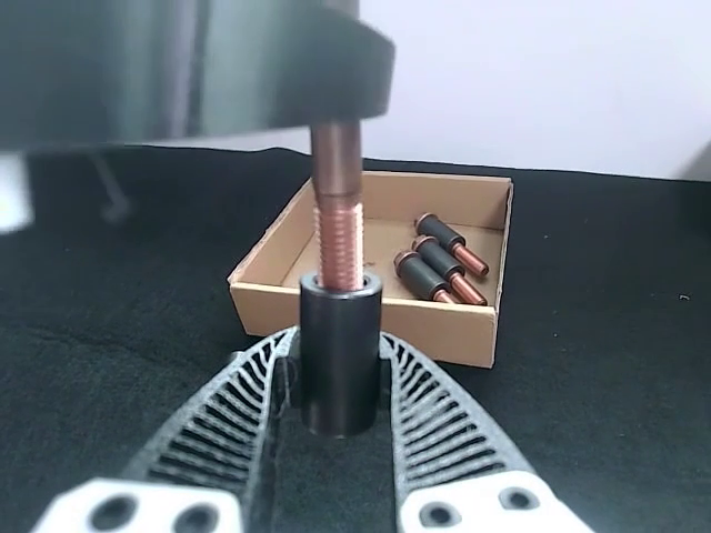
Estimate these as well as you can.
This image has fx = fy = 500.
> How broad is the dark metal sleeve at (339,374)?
Approx. 1.8 cm.
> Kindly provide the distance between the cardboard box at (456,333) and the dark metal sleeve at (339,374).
Approx. 17.3 cm.
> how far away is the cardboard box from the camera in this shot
Approx. 27.7 cm.
